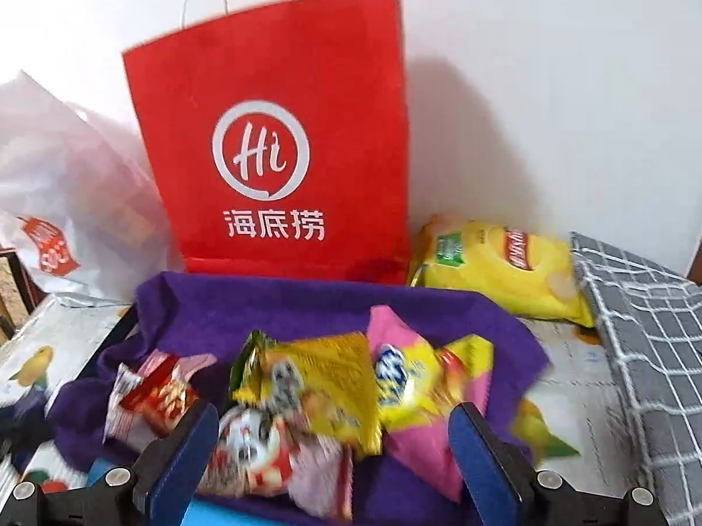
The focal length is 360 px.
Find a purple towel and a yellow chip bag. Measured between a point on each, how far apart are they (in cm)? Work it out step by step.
Purple towel: pixel (437, 522), depth ≈ 17.9 cm
Yellow chip bag: pixel (318, 383), depth ≈ 17.3 cm
Gap in the image plane ≈ 11.3 cm
Depth gap = 17.9 - 17.3 = 0.6 cm
Total distance = √(gap in the image plane² + depth gap²) = √(11.3² + 0.6²) = 11.3 cm
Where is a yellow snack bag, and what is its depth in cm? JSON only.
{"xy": [521, 271], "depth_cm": 30.1}
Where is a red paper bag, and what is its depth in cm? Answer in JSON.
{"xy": [273, 114], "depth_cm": 23.0}
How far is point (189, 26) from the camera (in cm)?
18.5
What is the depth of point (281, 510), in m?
0.172
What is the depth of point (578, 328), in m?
0.287
